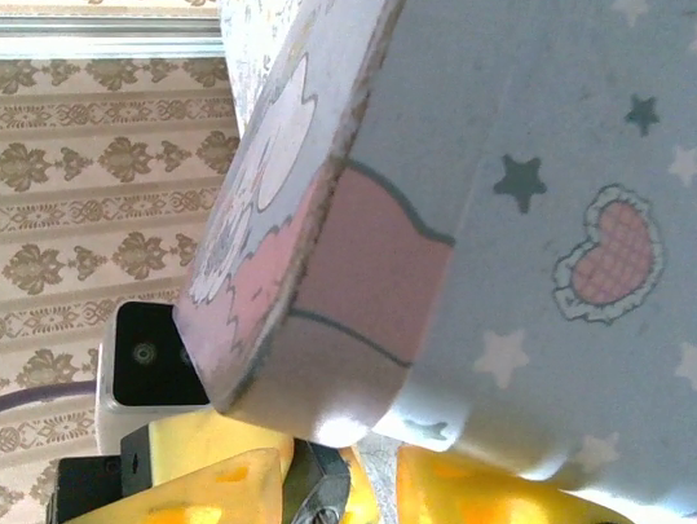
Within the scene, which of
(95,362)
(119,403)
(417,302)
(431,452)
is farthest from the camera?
(95,362)

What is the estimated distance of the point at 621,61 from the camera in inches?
2.60

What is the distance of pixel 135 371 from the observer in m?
0.188

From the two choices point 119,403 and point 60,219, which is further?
point 60,219

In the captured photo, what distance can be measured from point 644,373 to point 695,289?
0.014m

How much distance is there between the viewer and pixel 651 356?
6.8cm

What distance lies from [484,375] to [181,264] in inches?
27.60

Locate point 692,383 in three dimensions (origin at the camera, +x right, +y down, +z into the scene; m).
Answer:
(0.047, 0.017, 0.069)

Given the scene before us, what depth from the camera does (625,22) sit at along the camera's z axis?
0.216ft

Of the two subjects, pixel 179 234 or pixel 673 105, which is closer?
pixel 673 105

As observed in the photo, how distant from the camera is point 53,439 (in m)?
0.621

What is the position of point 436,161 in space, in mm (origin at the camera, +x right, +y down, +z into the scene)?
(10, -12, 61)

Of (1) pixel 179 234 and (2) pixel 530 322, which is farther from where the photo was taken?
(1) pixel 179 234

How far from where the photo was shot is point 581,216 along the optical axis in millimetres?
65

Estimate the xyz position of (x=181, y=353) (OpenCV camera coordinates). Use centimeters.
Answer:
(-6.7, 3.7, 19.9)

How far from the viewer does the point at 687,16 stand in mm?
68

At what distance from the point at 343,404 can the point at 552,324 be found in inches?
1.13

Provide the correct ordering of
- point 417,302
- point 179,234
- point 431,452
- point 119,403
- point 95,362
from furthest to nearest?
point 179,234 → point 95,362 → point 119,403 → point 431,452 → point 417,302

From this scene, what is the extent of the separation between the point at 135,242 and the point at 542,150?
28.19 inches

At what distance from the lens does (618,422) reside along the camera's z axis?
0.220 ft

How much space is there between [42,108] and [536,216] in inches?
31.64

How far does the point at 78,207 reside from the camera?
2.251ft
